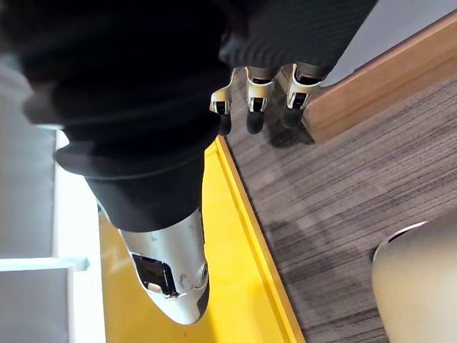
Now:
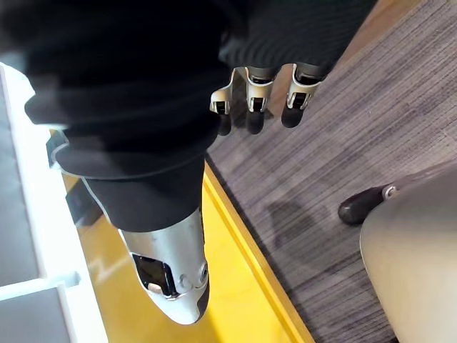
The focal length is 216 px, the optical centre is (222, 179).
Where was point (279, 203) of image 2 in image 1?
[305, 234]
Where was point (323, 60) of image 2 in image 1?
on the gripper
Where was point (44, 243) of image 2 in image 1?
[64, 222]
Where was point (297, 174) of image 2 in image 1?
[330, 206]
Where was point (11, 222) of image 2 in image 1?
[39, 197]
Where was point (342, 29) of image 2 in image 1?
on the gripper
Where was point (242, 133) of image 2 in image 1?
[277, 154]
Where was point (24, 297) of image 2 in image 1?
[34, 272]
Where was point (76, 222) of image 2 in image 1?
[100, 210]
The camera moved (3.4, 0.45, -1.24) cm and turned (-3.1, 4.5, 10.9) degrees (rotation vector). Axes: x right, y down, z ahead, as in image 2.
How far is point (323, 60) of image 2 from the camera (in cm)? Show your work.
Same point in image 1: it moves with the camera, so can't triangulate
Estimated depth ~ 7.2 cm
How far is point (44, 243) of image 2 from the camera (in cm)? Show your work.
Same point in image 1: (64, 222)
Lens distortion: small
Corrected for the turn = (64, 222) rotated by (3.1, -4.5, -10.9) degrees = (50, 244)
Disparity in x = 50 - 44 = 6 px, too small to triangulate
Estimated depth ~ 90.0 cm
